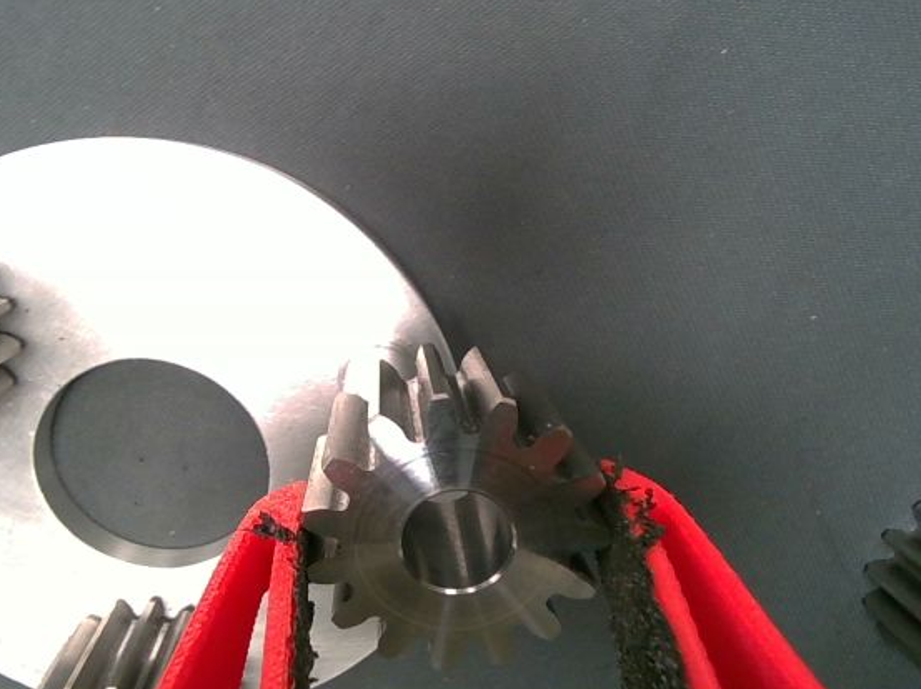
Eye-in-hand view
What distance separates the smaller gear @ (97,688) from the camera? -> Around 0.127 m
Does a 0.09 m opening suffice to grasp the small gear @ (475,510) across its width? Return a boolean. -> True
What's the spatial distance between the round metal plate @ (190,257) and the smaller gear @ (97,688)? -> Around 0.089 m
